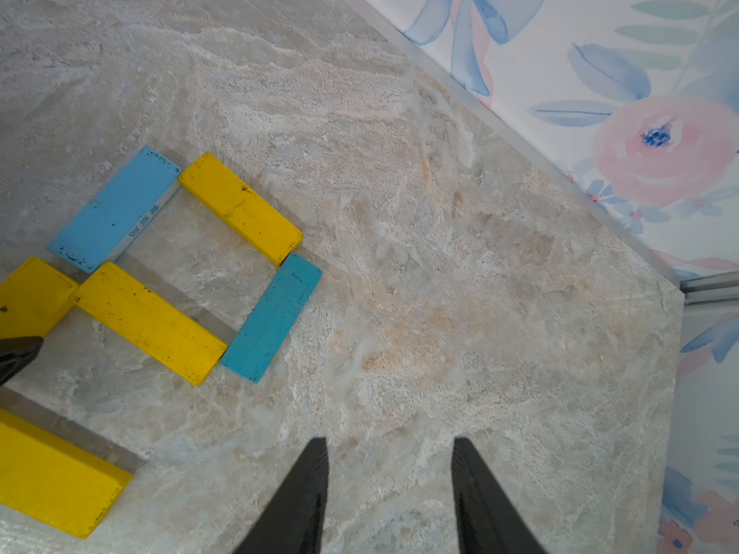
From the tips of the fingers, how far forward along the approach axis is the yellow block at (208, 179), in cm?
Around 17.2 cm to go.
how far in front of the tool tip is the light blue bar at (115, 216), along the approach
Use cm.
That'd be 13.7 cm.
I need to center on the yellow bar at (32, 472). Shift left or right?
I'd say left.
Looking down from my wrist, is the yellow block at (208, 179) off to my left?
Yes
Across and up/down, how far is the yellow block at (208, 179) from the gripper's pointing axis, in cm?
It's 13.9 cm to the left and 4.6 cm up in the gripper's frame.
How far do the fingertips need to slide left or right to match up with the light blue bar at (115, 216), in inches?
It comes to 7.3 in to the left.
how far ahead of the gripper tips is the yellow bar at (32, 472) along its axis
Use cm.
4.4 cm from the fingertips.
